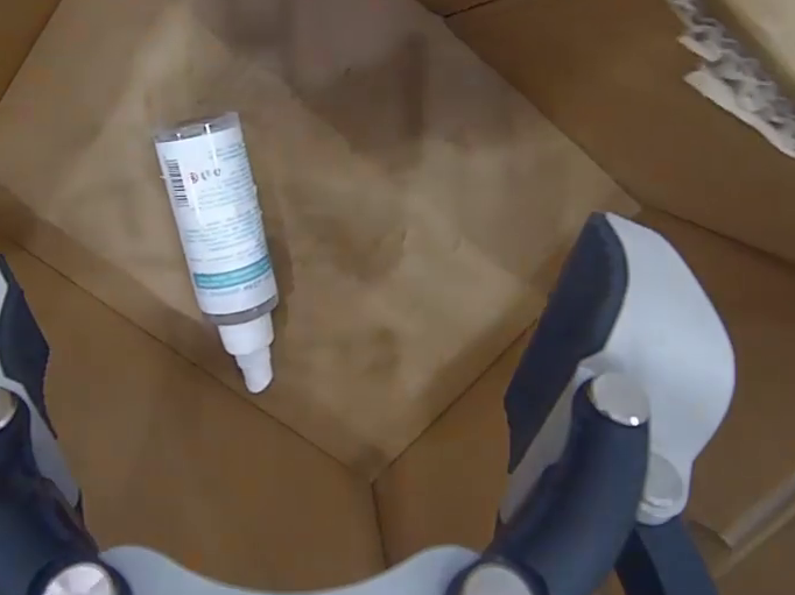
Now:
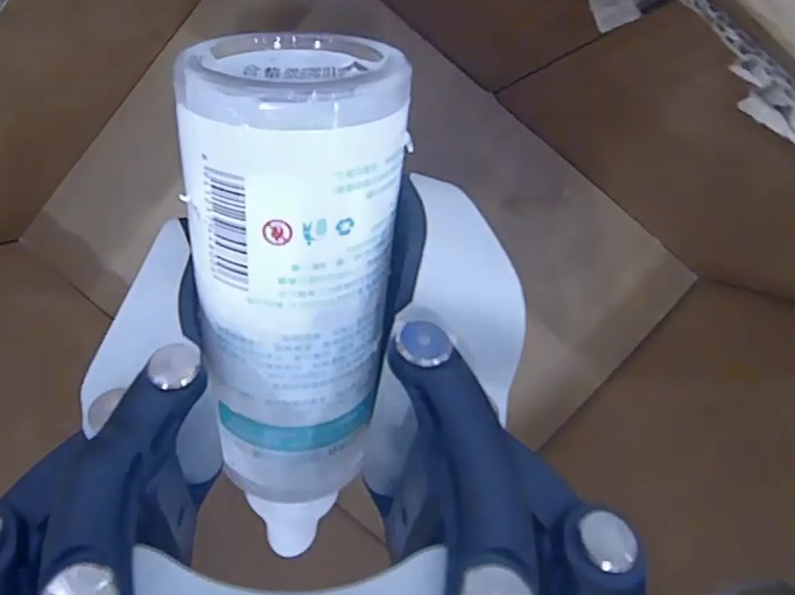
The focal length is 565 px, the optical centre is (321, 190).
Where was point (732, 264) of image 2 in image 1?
[675, 198]
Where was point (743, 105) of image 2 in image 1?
[690, 78]
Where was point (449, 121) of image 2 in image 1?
[395, 52]
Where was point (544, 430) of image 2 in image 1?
[489, 348]
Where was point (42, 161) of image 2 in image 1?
out of view
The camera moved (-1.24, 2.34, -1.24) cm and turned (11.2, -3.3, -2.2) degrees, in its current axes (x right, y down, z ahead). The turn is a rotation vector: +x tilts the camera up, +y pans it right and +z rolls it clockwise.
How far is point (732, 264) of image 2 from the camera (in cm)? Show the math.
Same point in image 1: (675, 198)
Lens distortion: too large to triangulate
Depth by eye: about 24.0 cm
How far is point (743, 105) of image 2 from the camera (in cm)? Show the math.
Same point in image 1: (690, 78)
Lens distortion: too large to triangulate
Depth by eye: about 14.3 cm
